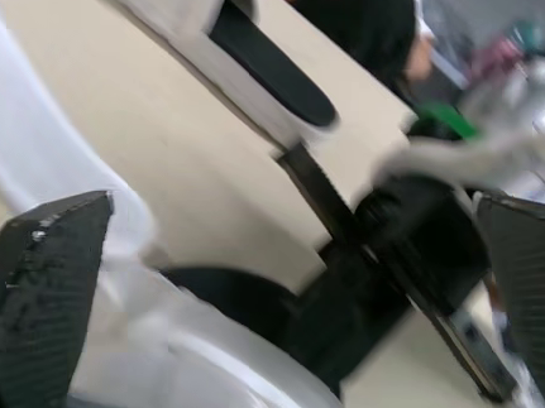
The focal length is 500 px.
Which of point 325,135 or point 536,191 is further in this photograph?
point 325,135

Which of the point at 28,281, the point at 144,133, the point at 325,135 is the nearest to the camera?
the point at 28,281

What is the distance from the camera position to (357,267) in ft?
0.582

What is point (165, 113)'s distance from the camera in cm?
28.0

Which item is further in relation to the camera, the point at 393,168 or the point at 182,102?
the point at 182,102

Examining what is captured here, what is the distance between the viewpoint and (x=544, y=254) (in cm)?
8.2

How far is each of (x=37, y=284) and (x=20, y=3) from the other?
250 mm

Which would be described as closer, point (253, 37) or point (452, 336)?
point (452, 336)

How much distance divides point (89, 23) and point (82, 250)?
9.69 inches

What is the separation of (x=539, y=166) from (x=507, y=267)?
56 millimetres

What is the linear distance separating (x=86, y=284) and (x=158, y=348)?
0.088ft

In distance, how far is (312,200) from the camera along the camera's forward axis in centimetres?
19.1

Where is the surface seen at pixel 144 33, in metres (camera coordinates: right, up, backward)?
(-0.085, 0.114, -0.321)

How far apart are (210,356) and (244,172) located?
0.196 m

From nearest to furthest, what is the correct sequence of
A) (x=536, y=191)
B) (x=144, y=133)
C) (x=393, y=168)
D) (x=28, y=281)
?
(x=28, y=281), (x=536, y=191), (x=393, y=168), (x=144, y=133)

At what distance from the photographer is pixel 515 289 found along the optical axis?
9.1cm

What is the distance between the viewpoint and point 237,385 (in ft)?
0.338

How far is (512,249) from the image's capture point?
92 mm

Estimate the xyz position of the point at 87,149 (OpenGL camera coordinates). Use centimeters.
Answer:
(-5.0, 1.5, -13.0)

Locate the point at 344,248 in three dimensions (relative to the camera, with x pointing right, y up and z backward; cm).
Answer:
(2.6, -1.6, -18.7)

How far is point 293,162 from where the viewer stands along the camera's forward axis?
0.625 ft

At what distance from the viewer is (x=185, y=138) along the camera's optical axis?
27.8cm
